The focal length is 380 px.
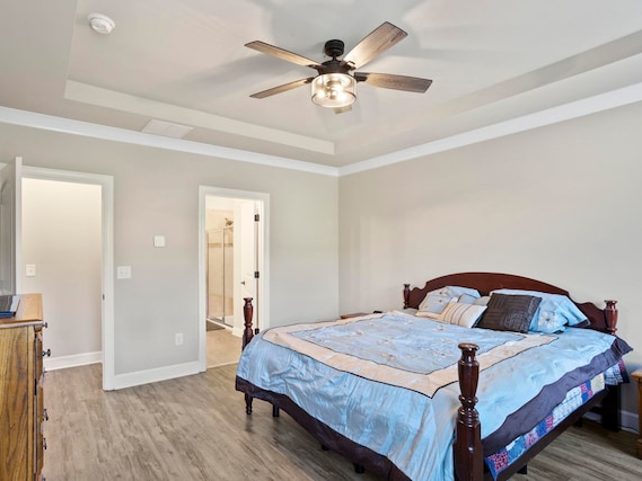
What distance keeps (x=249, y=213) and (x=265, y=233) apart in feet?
1.95

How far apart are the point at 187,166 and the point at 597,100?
3.90 meters

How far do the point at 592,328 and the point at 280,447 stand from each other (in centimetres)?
263

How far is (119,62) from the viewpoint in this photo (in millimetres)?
2746

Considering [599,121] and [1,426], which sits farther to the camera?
[599,121]

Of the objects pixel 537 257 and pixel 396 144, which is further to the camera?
pixel 396 144

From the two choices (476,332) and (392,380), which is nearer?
(392,380)

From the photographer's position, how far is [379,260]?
506 centimetres

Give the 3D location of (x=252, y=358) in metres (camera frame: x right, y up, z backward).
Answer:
(-0.53, -0.91, -2.91)

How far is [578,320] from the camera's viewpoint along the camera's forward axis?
10.5 feet

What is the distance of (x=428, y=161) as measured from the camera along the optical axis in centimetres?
455

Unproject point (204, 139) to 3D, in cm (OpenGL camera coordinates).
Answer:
(-128, 112, -416)

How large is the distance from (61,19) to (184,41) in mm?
710

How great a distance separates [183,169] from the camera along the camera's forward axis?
421cm

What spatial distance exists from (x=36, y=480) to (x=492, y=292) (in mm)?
3579

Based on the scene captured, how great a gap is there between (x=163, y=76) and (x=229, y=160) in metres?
1.64

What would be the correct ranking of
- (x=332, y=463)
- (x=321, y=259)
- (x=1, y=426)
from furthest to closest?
(x=321, y=259)
(x=332, y=463)
(x=1, y=426)

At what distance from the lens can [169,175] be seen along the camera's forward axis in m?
4.12

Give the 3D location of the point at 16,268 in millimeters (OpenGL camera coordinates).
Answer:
(-2218, -205, -2703)

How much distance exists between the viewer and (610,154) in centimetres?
319

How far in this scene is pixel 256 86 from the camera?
10.5 ft

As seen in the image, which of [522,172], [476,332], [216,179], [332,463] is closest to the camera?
[332,463]

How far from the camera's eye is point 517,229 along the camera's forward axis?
375 centimetres
